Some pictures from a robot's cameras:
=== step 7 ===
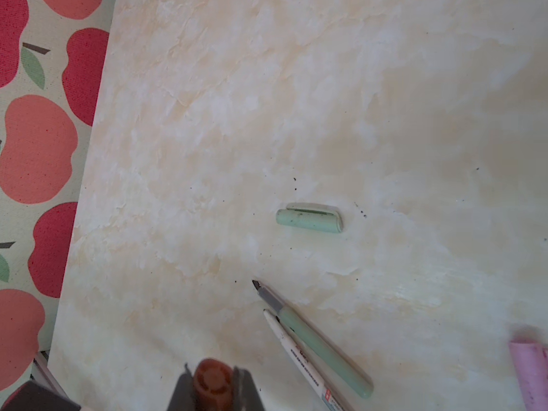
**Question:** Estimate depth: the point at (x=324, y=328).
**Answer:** Around 0.274 m

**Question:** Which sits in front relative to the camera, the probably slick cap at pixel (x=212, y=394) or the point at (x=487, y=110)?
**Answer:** The probably slick cap at pixel (x=212, y=394)

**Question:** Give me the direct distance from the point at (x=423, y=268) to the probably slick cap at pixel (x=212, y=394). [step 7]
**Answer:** Around 0.198 m

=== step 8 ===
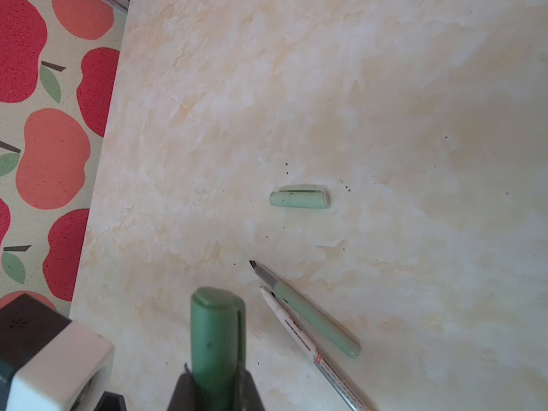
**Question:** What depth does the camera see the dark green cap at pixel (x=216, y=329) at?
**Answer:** Around 0.081 m

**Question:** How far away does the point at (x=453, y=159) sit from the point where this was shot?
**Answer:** Around 0.250 m

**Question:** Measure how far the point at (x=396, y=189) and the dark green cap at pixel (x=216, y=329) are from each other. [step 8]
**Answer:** Around 0.217 m

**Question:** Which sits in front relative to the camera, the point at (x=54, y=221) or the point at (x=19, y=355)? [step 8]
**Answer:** The point at (x=19, y=355)

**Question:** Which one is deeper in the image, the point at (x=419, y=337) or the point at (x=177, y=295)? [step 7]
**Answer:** The point at (x=177, y=295)

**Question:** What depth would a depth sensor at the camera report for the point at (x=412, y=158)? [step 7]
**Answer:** Around 0.257 m

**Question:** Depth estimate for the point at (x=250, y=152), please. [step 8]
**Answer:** Around 0.361 m

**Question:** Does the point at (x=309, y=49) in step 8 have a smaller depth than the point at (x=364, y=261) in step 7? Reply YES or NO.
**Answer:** NO

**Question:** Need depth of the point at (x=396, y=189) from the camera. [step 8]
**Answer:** Around 0.268 m

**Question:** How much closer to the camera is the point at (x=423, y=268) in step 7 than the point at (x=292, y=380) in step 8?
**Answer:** 0.044 m

